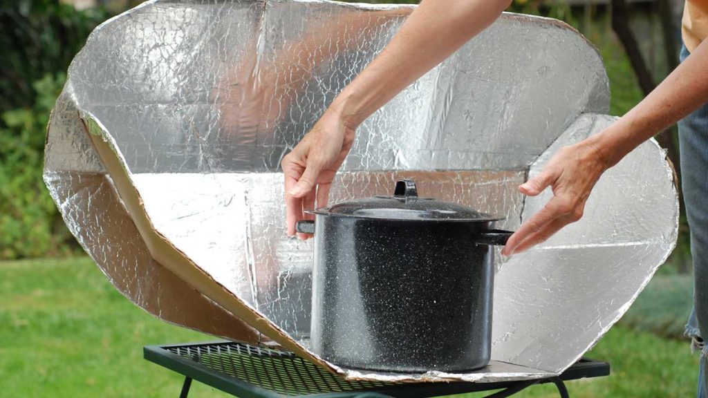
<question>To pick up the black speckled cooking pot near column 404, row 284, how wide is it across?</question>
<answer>~0.24 m</answer>
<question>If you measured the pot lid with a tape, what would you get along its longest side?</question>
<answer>~0.26 m</answer>
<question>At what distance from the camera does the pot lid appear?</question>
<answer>~1.86 m</answer>
